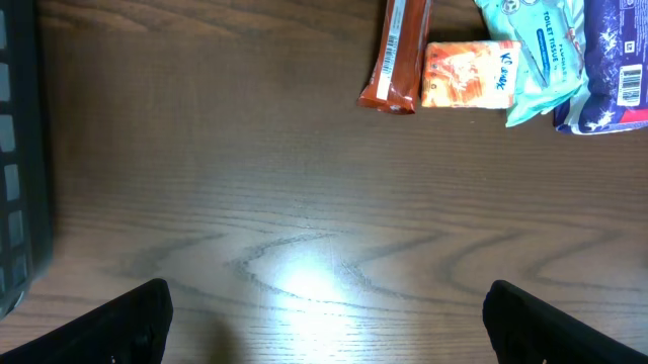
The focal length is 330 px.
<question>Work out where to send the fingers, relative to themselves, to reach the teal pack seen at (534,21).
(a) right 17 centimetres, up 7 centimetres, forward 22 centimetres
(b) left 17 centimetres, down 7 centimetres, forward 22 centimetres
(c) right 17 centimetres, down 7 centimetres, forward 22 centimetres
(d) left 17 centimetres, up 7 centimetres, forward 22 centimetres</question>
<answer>(a)</answer>
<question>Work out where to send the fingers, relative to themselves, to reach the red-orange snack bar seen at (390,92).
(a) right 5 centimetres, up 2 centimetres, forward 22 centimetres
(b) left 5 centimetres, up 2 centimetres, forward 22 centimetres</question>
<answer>(a)</answer>
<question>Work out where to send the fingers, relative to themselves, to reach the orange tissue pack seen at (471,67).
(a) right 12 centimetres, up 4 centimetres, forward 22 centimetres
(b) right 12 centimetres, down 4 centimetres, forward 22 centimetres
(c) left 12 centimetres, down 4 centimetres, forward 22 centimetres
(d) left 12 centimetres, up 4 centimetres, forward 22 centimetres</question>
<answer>(a)</answer>
